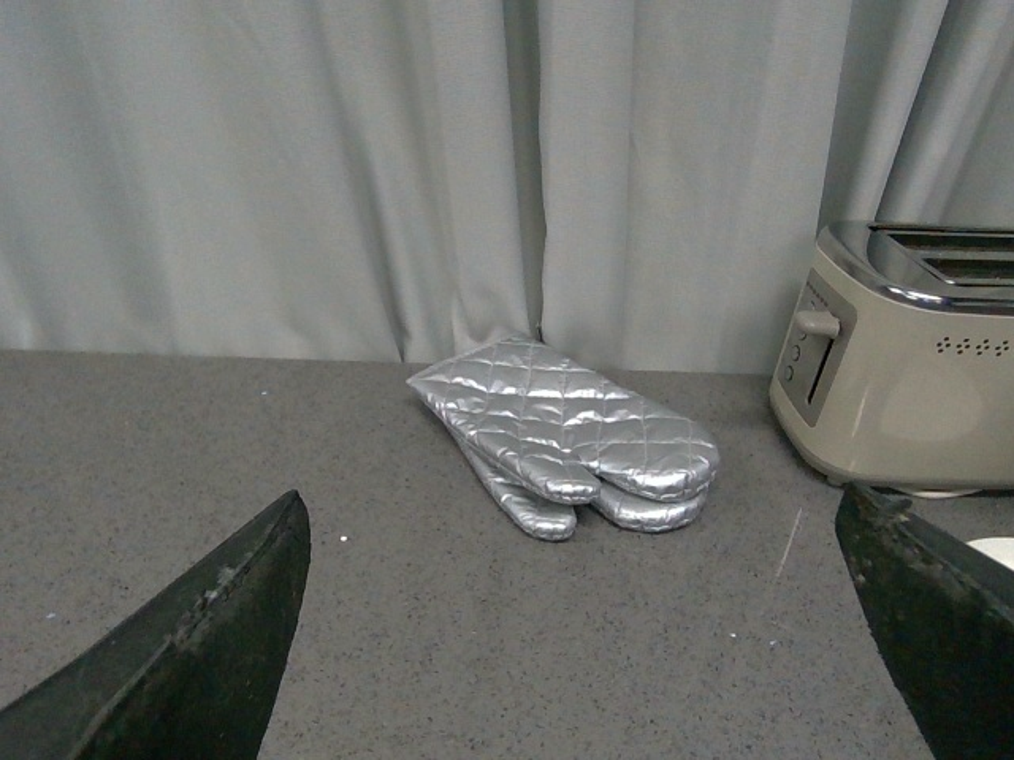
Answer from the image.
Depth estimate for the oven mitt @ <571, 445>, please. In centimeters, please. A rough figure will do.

~53 centimeters

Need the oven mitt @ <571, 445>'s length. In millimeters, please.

~284 millimeters

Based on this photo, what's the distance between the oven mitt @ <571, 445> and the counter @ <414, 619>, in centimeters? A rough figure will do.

~19 centimeters

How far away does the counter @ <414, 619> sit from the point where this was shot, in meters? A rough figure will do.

~0.42 meters

